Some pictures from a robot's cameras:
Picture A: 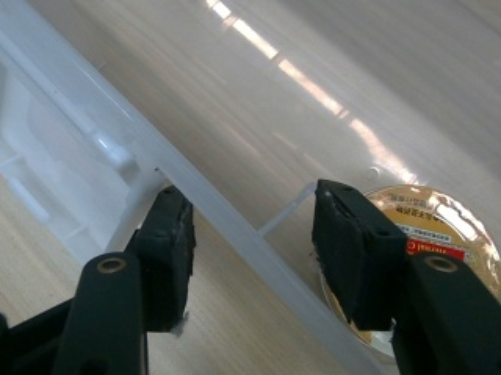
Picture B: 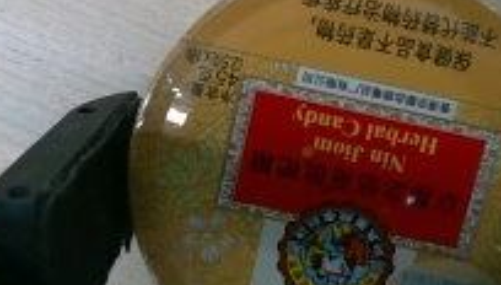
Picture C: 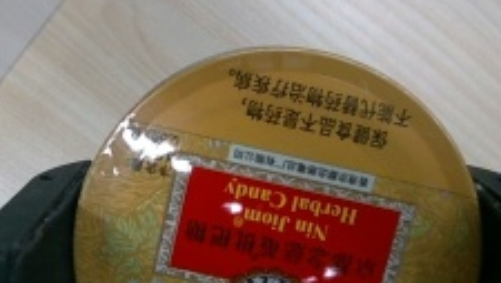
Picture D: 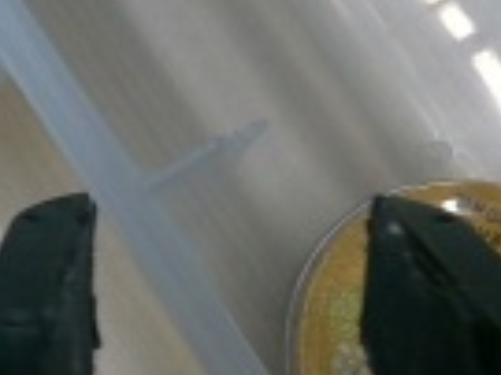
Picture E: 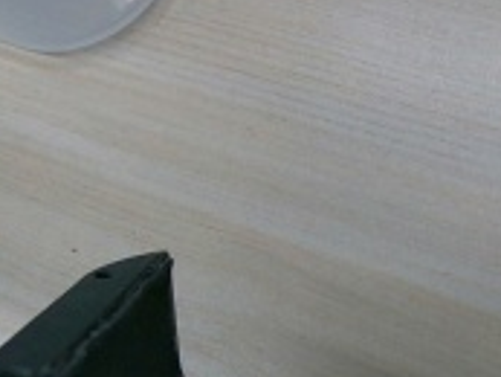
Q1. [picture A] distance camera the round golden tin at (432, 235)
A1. 5.1in

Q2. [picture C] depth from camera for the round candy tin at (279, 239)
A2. 2.8in

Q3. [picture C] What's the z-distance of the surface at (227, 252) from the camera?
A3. 2.7in

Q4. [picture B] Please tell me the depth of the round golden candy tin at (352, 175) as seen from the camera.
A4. 2.8in

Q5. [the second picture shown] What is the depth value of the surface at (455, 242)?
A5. 2.9in

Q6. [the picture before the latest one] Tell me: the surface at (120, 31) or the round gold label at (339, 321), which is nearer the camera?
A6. The round gold label at (339, 321)

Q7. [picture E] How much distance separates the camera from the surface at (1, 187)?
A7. 7.0in

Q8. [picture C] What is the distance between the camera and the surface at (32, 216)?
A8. 2.8in

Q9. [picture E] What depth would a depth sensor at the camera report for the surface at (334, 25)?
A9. 6.5in

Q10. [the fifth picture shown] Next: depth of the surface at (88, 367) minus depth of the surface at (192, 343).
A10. -3.0in

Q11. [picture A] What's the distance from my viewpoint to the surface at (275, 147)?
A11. 6.9in

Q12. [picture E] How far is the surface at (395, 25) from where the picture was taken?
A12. 6.3in

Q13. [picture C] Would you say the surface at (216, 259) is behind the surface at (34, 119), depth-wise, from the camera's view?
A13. No

